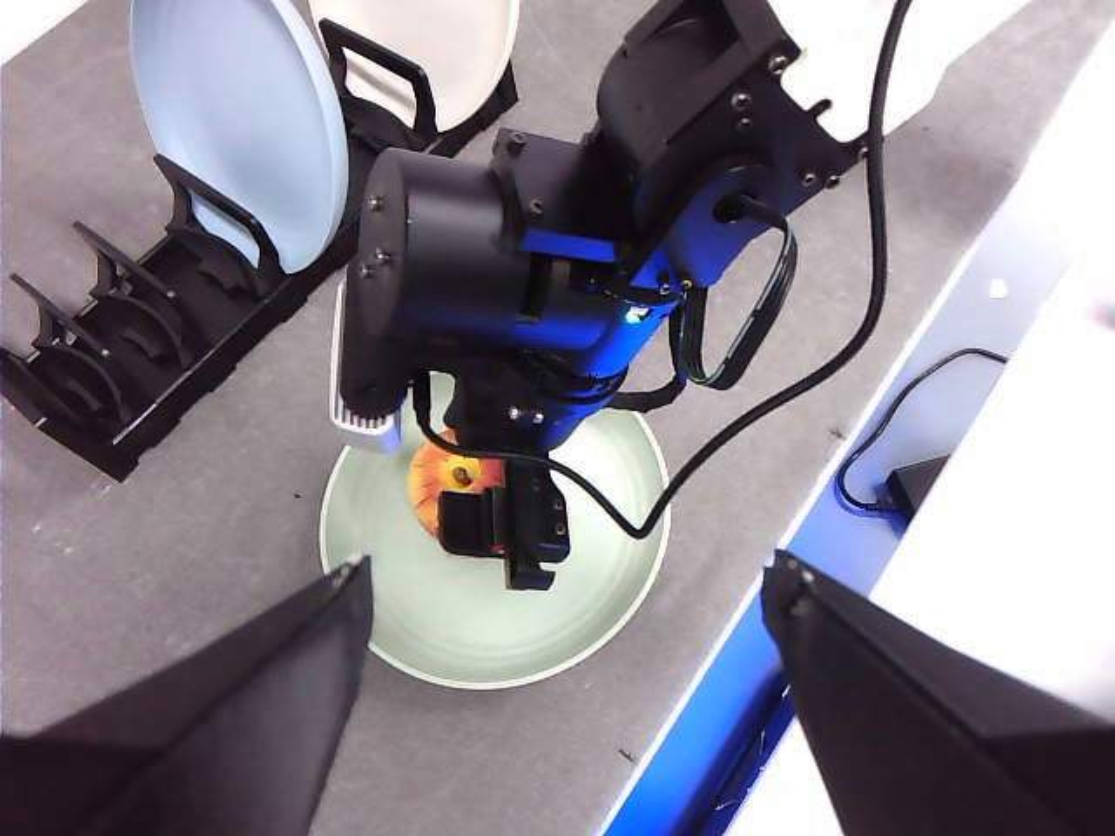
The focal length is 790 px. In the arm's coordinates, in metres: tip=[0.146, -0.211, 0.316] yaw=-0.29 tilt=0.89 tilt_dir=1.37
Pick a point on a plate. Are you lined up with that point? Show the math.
Plate: at (601, 577)
Spot straight below the gripper: (637, 779)
Error right in the image ≈ -0.015 m
Error up in the image ≈ 0.101 m
Image right, in the arm's axes = (cos(yaw), sin(yaw)) = (cos(-0.29), sin(-0.29)) = (0.958, -0.286)
Image up, in the arm's axes = (-sin(yaw), cos(yaw)) = (0.286, 0.958)
Move = error right × image right + error up × image up = -0.015 × (0.958, -0.286) + 0.101 × (0.286, 0.958) = (0.015, 0.101) m
Target = tip + move = (0.146, -0.211) + (0.015, 0.101) = (0.161, -0.110) m
Distance to move = √(0.015² + 0.101²) = 0.102 m
Lined up (within 0.02 m)? 0.102 ≥ 0.02, so no
